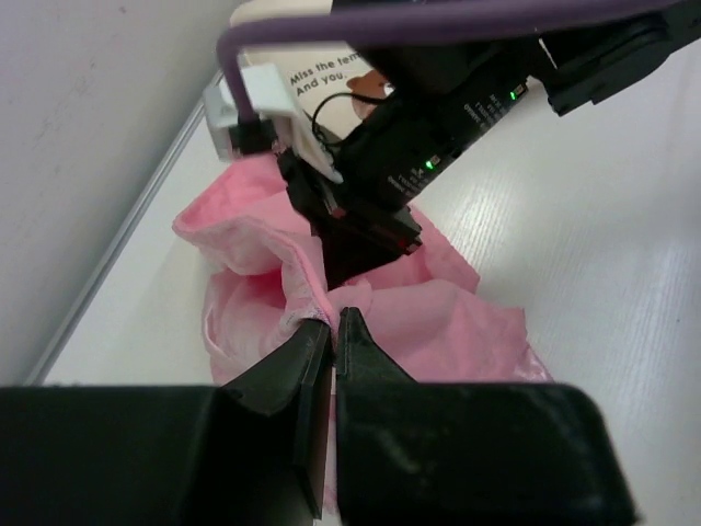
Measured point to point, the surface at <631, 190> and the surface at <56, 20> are 643 millimeters apart.
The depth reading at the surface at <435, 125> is 227 millimeters.
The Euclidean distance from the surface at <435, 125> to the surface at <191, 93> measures 538 millimeters.
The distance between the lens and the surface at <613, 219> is 455 millimeters.
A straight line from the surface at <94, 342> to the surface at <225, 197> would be 257 millimeters long.
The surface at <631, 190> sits 461 millimeters from the camera.
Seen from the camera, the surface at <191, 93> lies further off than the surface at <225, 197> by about 152 millimeters.
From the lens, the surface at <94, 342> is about 539 millimeters away.
